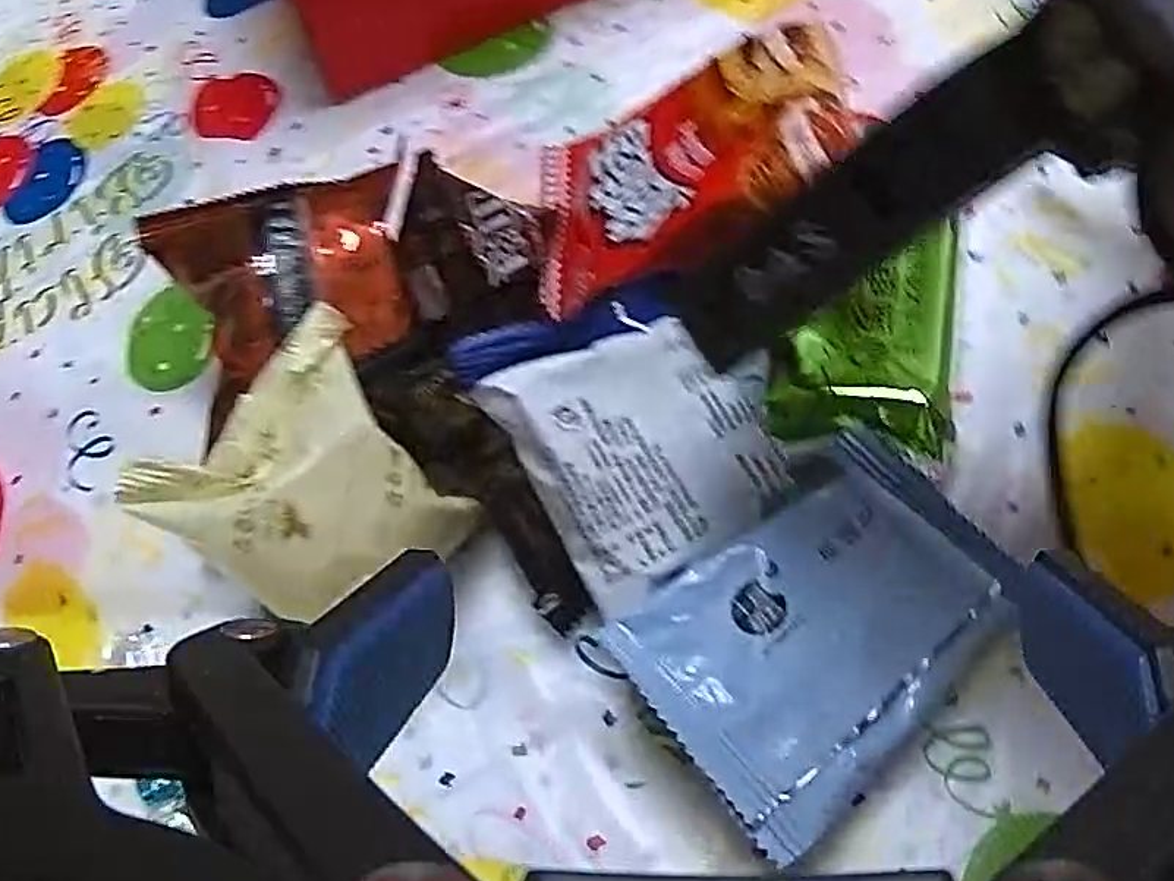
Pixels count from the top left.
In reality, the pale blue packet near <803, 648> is 2.2 inches wide.
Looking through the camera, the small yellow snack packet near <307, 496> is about 8.3 inches away.
